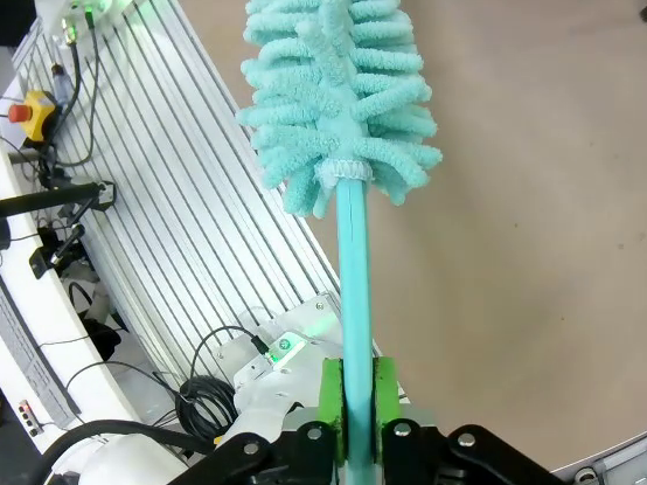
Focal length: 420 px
[INFO] far object the spot at (238, 231) vs the spot at (47, 170): the spot at (47, 170)
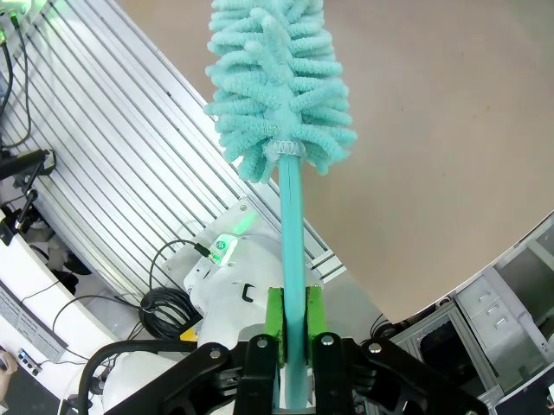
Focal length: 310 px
[INFO] far object the spot at (230, 141) vs the spot at (486, 166): the spot at (486, 166)
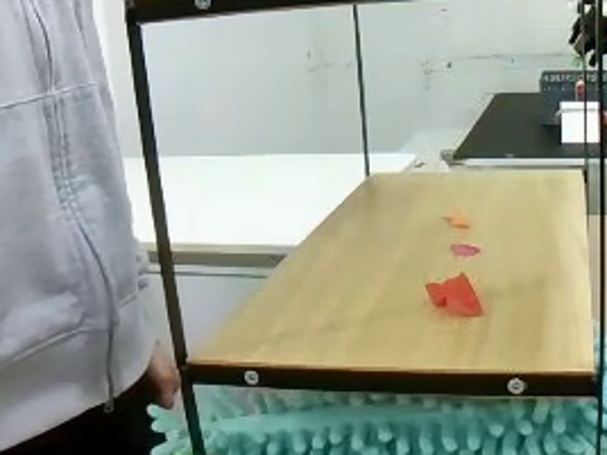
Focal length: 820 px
[INFO] far object the spot at (78, 7) vs the spot at (442, 5): the spot at (442, 5)
